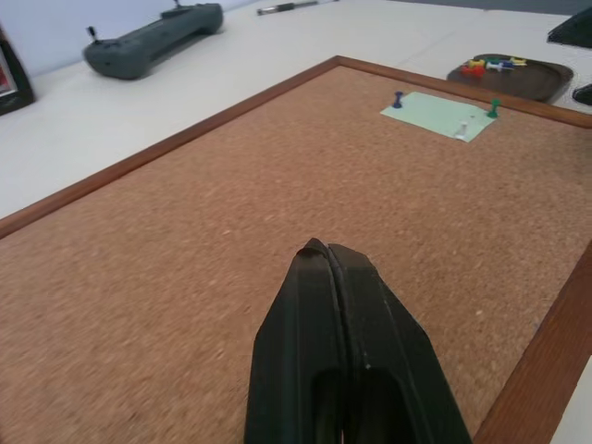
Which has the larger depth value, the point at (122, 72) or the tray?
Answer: point at (122, 72)
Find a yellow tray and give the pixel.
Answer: no yellow tray in this image
